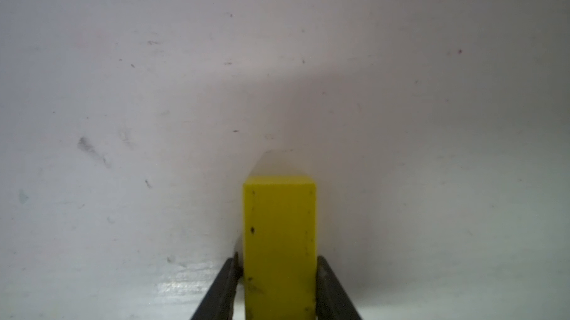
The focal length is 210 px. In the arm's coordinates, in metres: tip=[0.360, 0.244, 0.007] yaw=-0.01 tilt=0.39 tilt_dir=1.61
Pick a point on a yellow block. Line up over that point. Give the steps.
Yellow block: at (281, 259)
Where the gripper would land: (271, 269)
Error right in the picture ≈ 0.003 m
Error up in the picture ≈ 0.016 m
Picture right, in the arm's axes = (cos(yaw), sin(yaw)) = (cos(-0.01), sin(-0.01)) = (1.000, -0.010)
Picture up, in the arm's axes = (-sin(yaw), cos(yaw)) = (0.010, 1.000)
Move = error right × picture right + error up × picture up = 0.003 × (1.000, -0.010) + 0.016 × (0.010, 1.000) = (0.003, 0.016) m
Target = tip + move = (0.360, 0.244) + (0.003, 0.016) = (0.363, 0.260) m
Length of the move = √(0.003² + 0.016²) = 0.016 m
Lined up before the move (within 0.02 m)? 0.016 < 0.02, so yes
